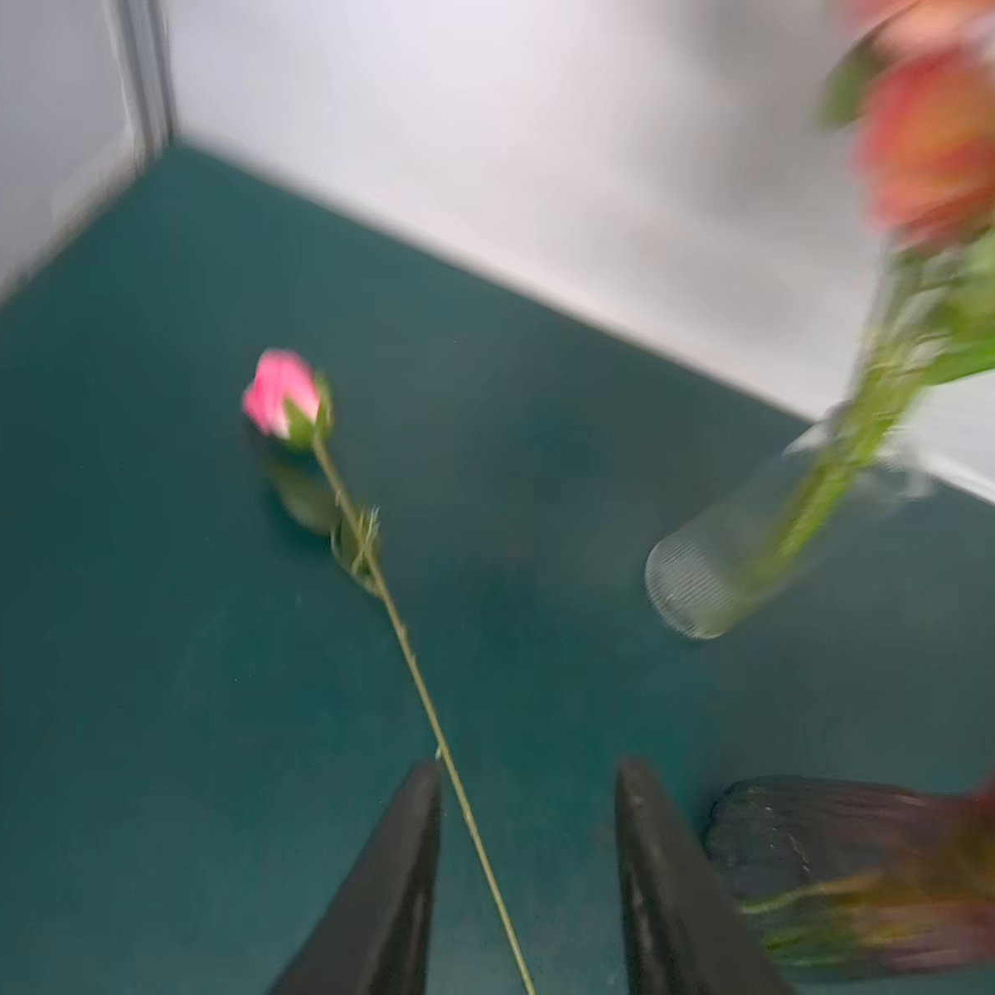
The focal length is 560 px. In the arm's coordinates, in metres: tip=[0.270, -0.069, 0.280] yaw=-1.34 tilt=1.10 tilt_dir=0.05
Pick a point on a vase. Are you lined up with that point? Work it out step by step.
Vase: pixel (713, 571)
Going straight down, the gripper lands at: (357, 859)
Gap right in the picture ≈ 0.218 m
Gap up in the picture ≈ 0.167 m
Picture right, in the arm's axes = (cos(yaw), sin(yaw)) = (cos(-1.34), sin(-1.34)) = (0.229, -0.973)
Picture up, in the arm's axes = (-sin(yaw), cos(yaw)) = (0.973, 0.229)
Move = gap right * picture right + gap up * picture up = 0.218 * (0.229, -0.973) + 0.167 * (0.973, 0.229) = (0.212, -0.174) m
Target = tip + move = (0.270, -0.069) + (0.212, -0.174) = (0.482, -0.243) m
Length of the move = sqrt(0.212^2 + (-0.174)^2) = 0.274 m
Lined up (within 0.02 m)? 0.274 >= 0.02, so no
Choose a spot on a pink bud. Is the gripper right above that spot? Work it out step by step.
Pink bud: pixel (282, 381)
Going straight down, the gripper lands at: (357, 859)
Gap right in the picture ≈ -0.099 m
Gap up in the picture ≈ 0.258 m
Picture right, in the arm's axes = (cos(yaw), sin(yaw)) = (cos(-1.34), sin(-1.34)) = (0.229, -0.973)
Picture up, in the arm's axes = (-sin(yaw), cos(yaw)) = (0.973, 0.229)
Move = gap right * picture right + gap up * picture up = -0.099 * (0.229, -0.973) + 0.258 * (0.973, 0.229) = (0.228, 0.155) m
Target = tip + move = (0.270, -0.069) + (0.228, 0.155) = (0.498, 0.086) m
Length of the move = sqrt(0.228^2 + 0.155^2) = 0.276 m
Lined up (within 0.02 m)? 0.276 >= 0.02, so no
